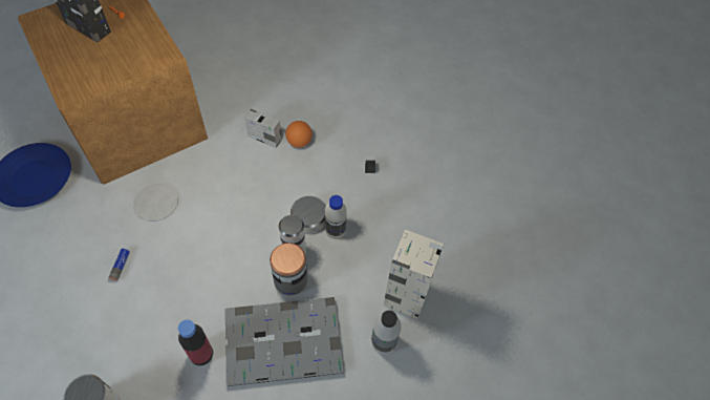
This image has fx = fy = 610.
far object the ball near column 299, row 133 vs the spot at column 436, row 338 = ball near column 299, row 133
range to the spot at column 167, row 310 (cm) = 128
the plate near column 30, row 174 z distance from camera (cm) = 144
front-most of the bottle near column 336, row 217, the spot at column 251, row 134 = bottle near column 336, row 217
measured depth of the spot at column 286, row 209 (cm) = 142
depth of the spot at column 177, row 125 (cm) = 142
